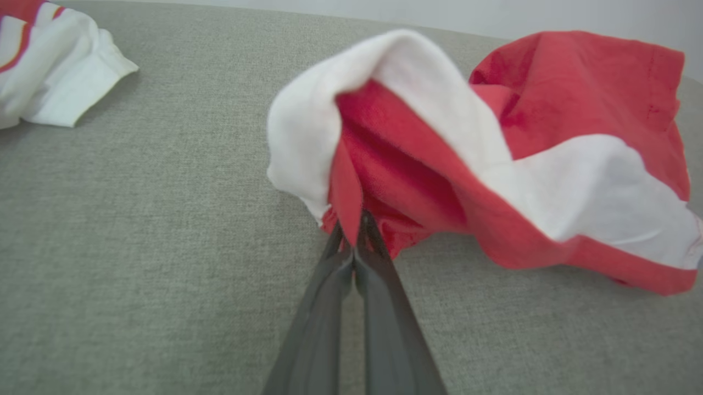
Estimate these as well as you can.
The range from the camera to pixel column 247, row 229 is 11.5 cm.
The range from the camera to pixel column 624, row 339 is 11.6 cm.
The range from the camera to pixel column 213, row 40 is 20.0 cm.
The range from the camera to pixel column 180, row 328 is 9.4 cm.
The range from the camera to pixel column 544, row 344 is 10.9 cm.
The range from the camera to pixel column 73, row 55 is 13.6 cm.
